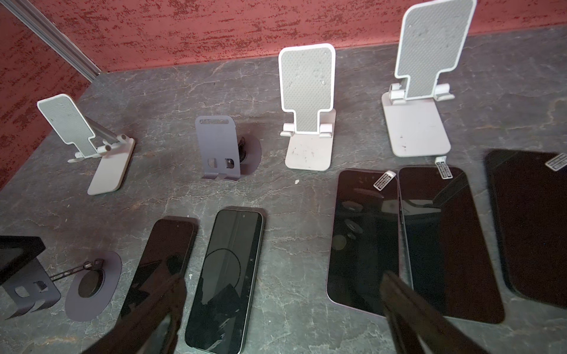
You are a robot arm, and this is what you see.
> With 200 mm more along my pointing direction, would I still be short of the mid-floor phone at pixel <226, 275>? Answer yes or no.
No
> can u tell if the mid-floor phone at pixel <226, 275> is left or right of gripper
Left
